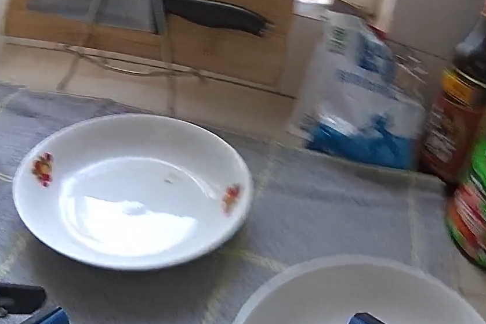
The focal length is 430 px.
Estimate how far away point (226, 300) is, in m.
0.29
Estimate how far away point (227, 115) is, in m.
0.47
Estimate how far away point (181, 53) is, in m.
0.44
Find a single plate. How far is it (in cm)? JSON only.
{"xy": [131, 193], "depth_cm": 35.5}
